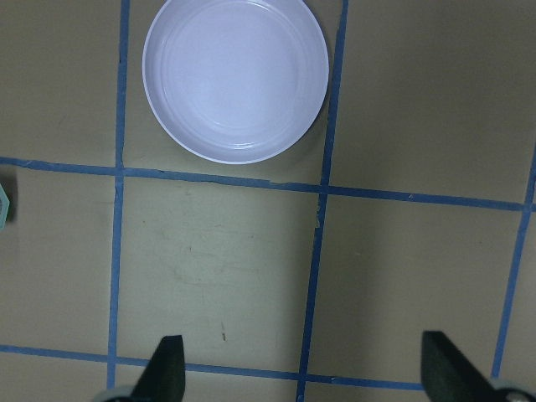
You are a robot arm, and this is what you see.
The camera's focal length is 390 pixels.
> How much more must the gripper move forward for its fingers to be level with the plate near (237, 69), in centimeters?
29.9 centimeters
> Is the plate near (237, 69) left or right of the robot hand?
left
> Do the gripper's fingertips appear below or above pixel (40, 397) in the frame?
above
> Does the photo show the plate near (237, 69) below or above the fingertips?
above
